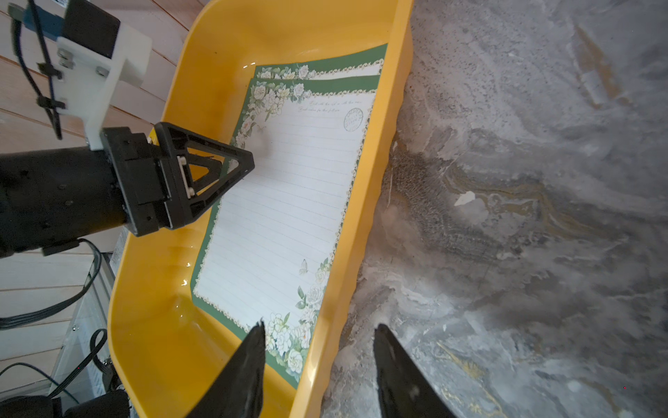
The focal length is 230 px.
Does the paper at <261, 275> appear on the right-hand side relative to the gripper?
A) Yes
B) No
B)
How far must the end effector move forward until its tips are level with the paper at <261, 275>?
A) 112 millimetres
B) 65 millimetres
A)
